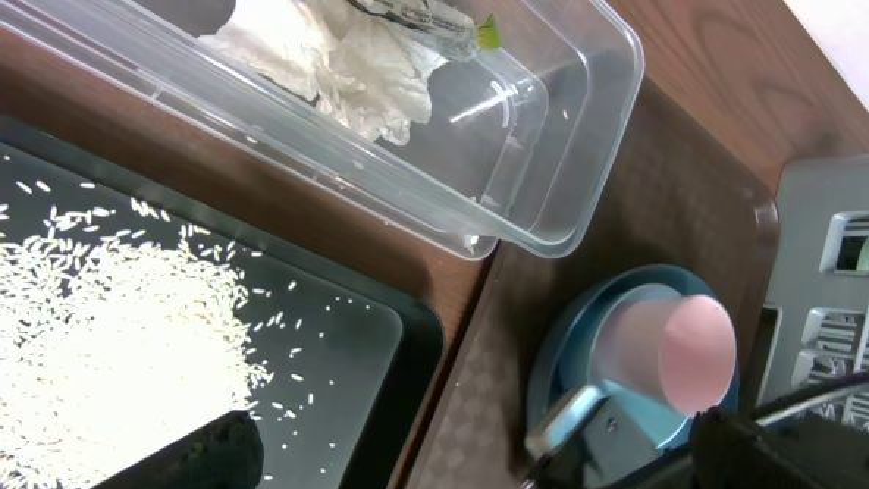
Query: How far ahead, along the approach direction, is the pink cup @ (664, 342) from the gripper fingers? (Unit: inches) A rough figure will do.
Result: 6 in
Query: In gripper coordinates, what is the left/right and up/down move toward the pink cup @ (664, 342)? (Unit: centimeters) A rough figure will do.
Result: 11 cm right, 9 cm down
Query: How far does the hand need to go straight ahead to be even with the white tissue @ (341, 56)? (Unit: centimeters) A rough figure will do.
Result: 19 cm
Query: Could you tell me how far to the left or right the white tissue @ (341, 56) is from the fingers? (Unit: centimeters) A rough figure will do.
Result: 7 cm left
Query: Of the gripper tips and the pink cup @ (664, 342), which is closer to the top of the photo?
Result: the pink cup @ (664, 342)
